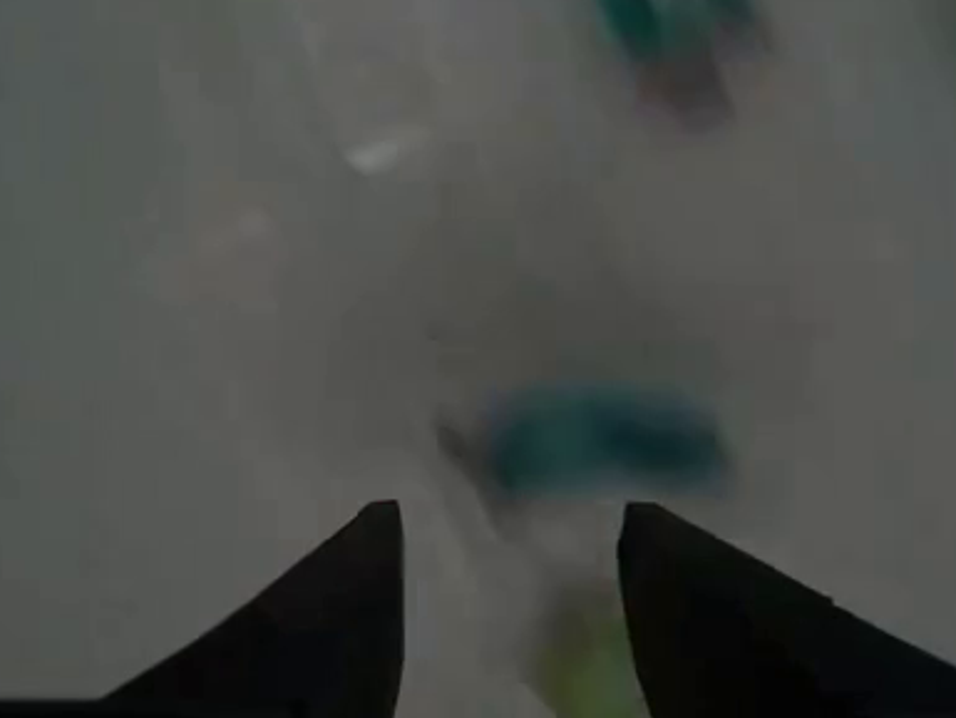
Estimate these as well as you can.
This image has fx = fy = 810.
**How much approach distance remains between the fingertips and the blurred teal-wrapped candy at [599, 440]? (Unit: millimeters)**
48 mm.

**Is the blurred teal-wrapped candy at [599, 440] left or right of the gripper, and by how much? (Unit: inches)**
Right 0.8 in.

